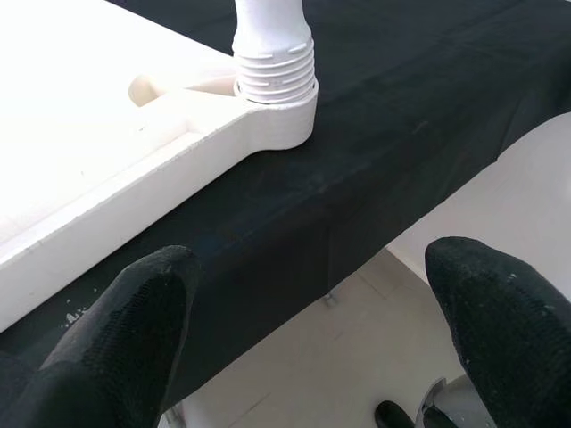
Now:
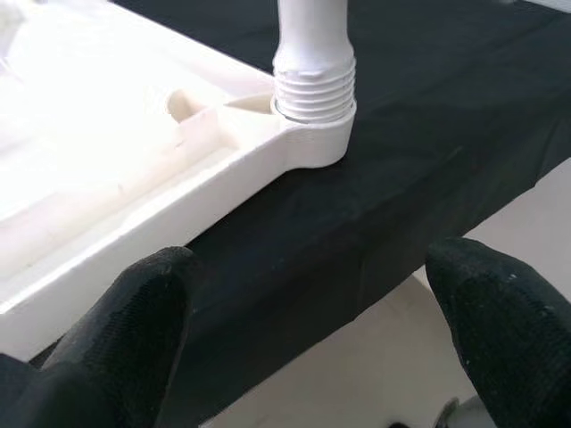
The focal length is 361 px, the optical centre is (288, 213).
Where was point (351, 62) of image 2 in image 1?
[309, 43]
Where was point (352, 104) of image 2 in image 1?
[314, 85]
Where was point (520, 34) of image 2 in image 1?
[487, 14]
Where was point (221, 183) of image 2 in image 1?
[183, 165]
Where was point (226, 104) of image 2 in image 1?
[187, 88]
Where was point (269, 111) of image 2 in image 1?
[232, 94]
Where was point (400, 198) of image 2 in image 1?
[365, 177]
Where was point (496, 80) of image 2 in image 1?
[462, 60]
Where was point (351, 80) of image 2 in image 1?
[311, 61]
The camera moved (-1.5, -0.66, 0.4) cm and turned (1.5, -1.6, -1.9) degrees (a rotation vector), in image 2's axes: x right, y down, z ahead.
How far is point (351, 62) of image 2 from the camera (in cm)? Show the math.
Same point in image 1: (309, 43)
Lens distortion: small
Corrected for the turn = (309, 43) rotated by (-1.5, 1.6, 1.9) degrees = (324, 55)
Parallax in x = 324 - 351 = -27 px
Pixels from centre = 324 - 288 = 36 px
Depth = (focal length * move right - pixels from centre * move ahead) / parallax = (361 * (-1.5) - 36 * 0.4) / (-27) = (-541.5 - 14.4) / (-27) = -555.9 / (-27) = 20.6 cm
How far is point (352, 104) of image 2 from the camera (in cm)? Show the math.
Same point in image 1: (314, 85)
Lens distortion: small
Corrected for the turn = (314, 85) rotated by (-1.5, 1.6, 1.9) degrees = (328, 96)
Parallax in x = 328 - 352 = -24 px
Pixels from centre = 328 - 288 = 40 px
Depth = (focal length * move right - pixels from centre * move ahead) / parallax = (361 * (-1.5) - 40 * 0.4) / (-24) = (-541.5 - 16) / (-24) = -557.5 / (-24) = 23.2 cm
